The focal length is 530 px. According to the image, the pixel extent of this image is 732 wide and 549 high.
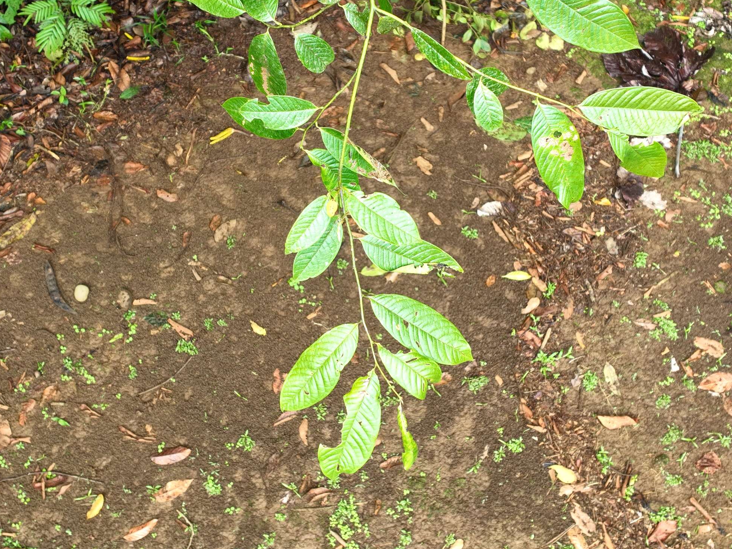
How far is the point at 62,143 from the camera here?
251 cm

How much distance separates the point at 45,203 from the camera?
7.96 feet

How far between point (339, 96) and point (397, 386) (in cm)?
142

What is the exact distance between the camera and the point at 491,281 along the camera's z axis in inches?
95.4

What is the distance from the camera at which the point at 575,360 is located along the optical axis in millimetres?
2389

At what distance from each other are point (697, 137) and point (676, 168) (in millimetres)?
244

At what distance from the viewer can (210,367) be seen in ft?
7.57

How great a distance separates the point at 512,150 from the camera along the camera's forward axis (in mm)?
2566

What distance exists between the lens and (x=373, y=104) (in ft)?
8.44

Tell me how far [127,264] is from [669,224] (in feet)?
8.39

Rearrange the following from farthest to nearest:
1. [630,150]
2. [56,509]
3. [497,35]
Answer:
1. [497,35]
2. [56,509]
3. [630,150]

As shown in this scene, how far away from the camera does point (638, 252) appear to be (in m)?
2.51

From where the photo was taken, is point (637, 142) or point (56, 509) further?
point (56, 509)

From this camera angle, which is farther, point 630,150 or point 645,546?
point 645,546

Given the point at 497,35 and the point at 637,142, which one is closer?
the point at 637,142

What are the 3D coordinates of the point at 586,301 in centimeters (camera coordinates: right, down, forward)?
(102, 12, 245)

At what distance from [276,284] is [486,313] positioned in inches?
37.8

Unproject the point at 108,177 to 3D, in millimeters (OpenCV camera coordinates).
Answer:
(-1208, -455, 2456)

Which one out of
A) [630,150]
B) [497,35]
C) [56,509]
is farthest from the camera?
[497,35]

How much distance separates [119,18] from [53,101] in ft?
1.75

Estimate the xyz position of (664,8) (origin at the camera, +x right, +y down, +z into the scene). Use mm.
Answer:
(1587, -1414, 2811)

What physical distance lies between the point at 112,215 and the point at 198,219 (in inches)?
15.6

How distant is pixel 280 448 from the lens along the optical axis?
7.40ft
